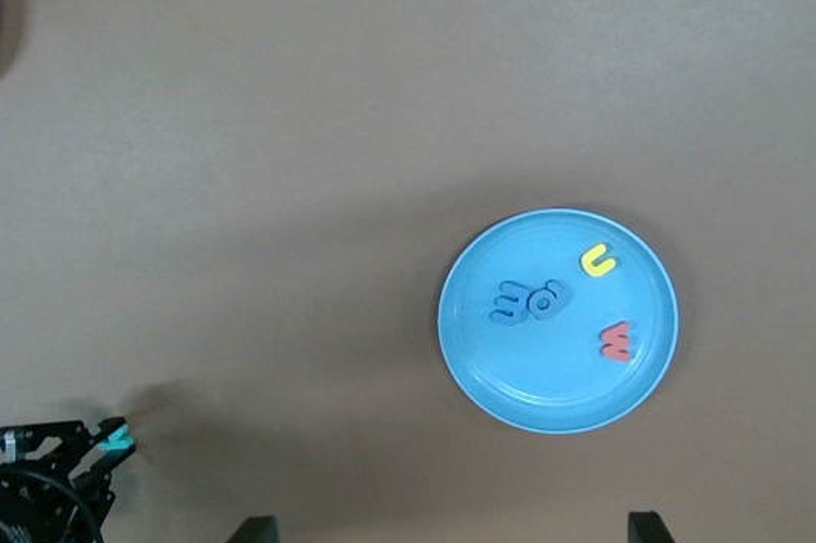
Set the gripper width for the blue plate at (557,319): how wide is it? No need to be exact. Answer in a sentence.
It's about 20 cm across.
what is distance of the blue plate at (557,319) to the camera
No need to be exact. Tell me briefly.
Somewhere near 51 cm.
